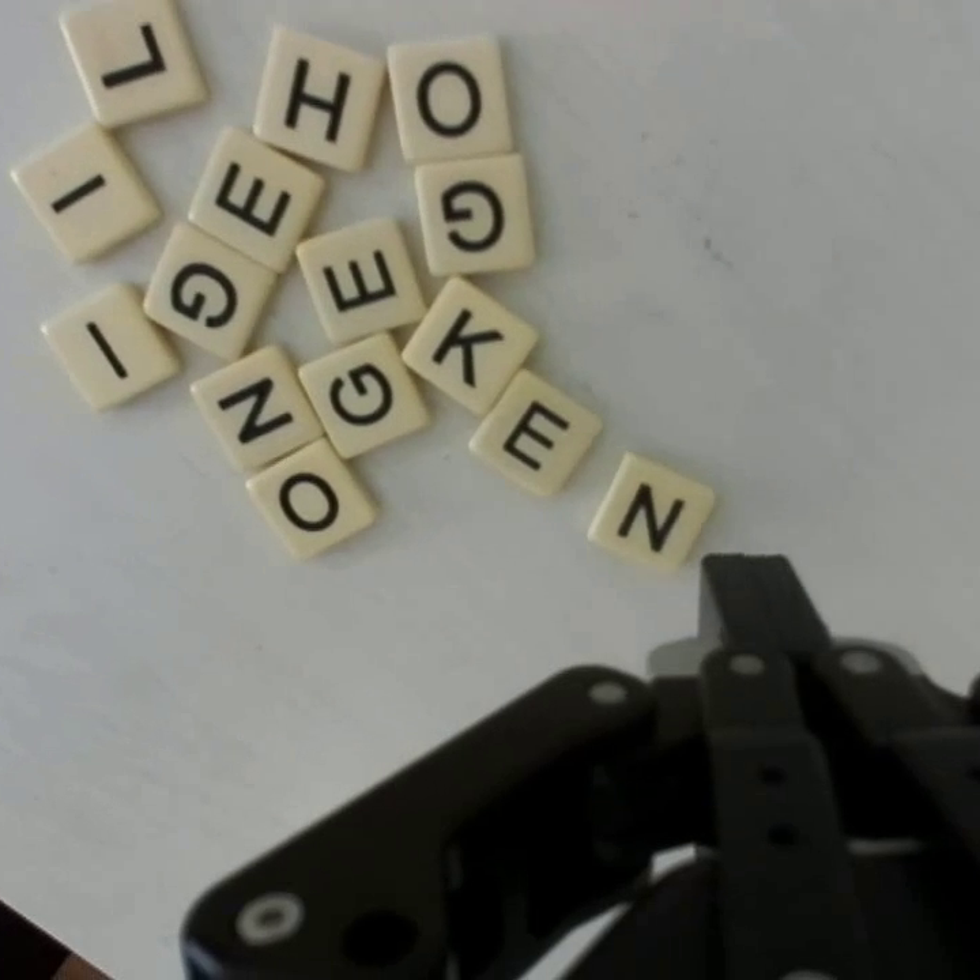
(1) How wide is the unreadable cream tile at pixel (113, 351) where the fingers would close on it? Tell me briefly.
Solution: About 0.02m.
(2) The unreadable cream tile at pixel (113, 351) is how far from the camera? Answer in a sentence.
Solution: It's 0.18m away.
